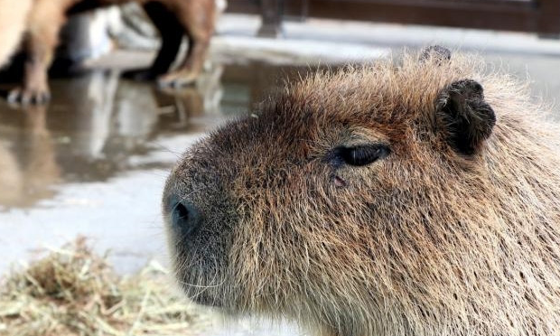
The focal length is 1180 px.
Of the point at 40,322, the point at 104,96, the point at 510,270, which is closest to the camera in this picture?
the point at 510,270

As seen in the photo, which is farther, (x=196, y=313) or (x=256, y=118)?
(x=196, y=313)

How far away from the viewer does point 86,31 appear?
8353 millimetres

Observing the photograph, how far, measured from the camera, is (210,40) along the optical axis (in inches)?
314

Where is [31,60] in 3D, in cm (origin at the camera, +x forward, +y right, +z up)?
(708, -150, 64)

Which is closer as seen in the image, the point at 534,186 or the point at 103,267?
the point at 534,186

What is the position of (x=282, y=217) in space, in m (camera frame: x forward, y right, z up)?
(2.18, 0.00, -0.09)

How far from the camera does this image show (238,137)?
2252mm

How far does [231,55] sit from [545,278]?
6.45 m

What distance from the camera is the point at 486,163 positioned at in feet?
7.08

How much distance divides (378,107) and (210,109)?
4.71 metres

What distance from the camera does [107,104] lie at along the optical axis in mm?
6985

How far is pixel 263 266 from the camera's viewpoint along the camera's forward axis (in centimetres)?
219

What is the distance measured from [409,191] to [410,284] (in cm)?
17

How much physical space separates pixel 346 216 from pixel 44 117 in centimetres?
470

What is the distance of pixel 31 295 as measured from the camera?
381 cm

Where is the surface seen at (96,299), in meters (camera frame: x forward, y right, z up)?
(3.75, -0.58, -0.42)

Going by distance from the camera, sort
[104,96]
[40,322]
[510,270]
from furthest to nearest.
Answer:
[104,96] → [40,322] → [510,270]

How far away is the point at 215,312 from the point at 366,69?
0.57m

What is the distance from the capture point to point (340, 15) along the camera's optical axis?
8.40 metres

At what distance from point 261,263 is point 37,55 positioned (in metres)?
5.16

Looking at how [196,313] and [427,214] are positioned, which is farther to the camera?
[196,313]

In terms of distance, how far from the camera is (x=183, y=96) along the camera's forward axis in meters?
7.26
